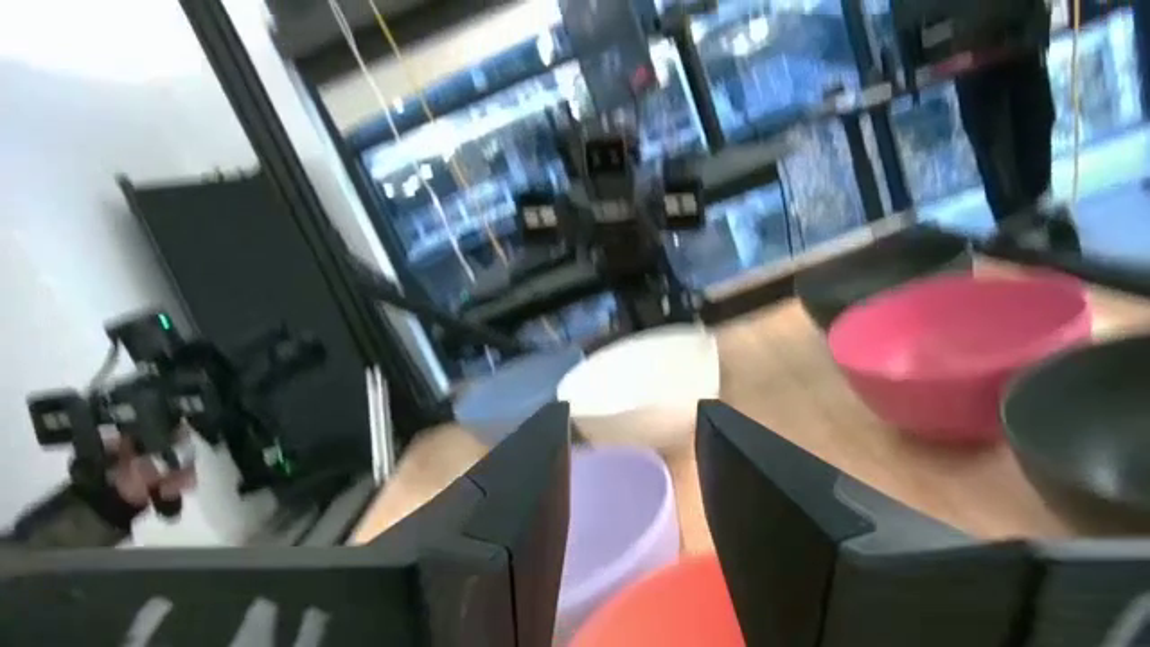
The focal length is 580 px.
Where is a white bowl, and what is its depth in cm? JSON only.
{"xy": [629, 419], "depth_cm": 46.5}
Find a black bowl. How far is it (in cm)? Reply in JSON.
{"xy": [920, 252], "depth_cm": 56.1}
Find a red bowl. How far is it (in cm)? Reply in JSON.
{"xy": [931, 344], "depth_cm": 46.1}
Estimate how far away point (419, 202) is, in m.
3.491
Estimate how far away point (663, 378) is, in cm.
57.1
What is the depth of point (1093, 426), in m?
0.313
